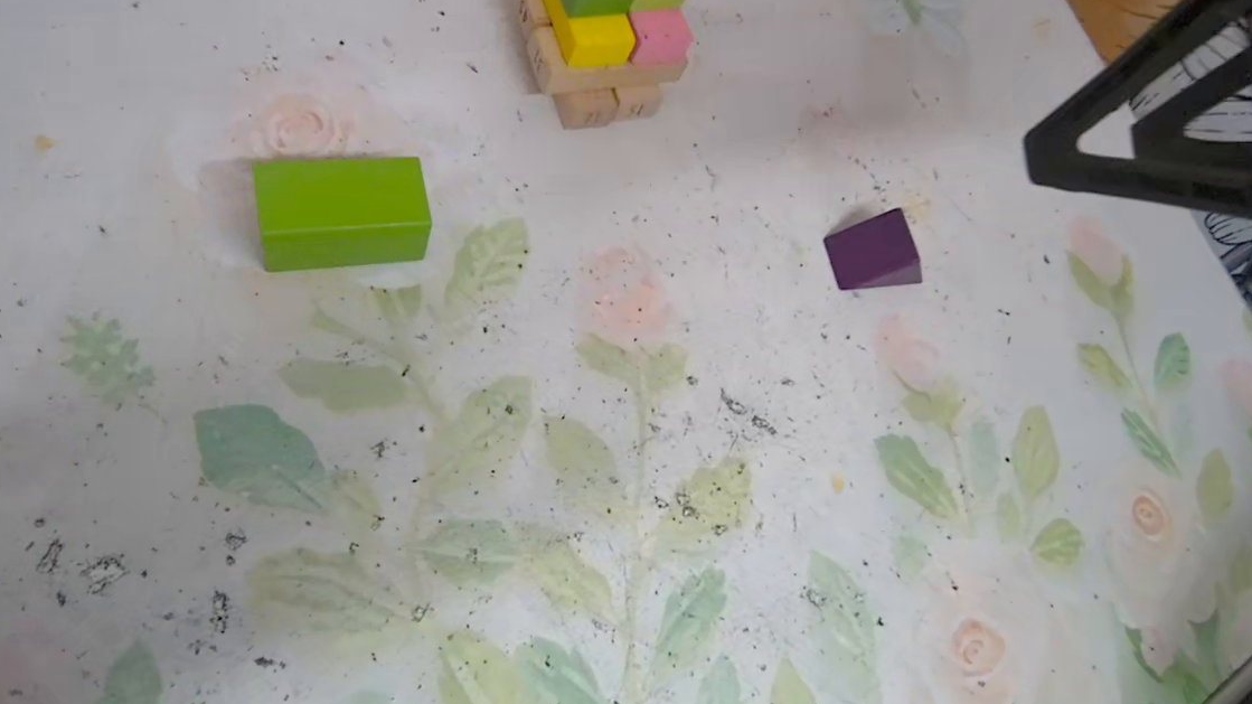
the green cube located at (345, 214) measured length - 2.3 inches
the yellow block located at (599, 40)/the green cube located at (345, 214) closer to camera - the green cube
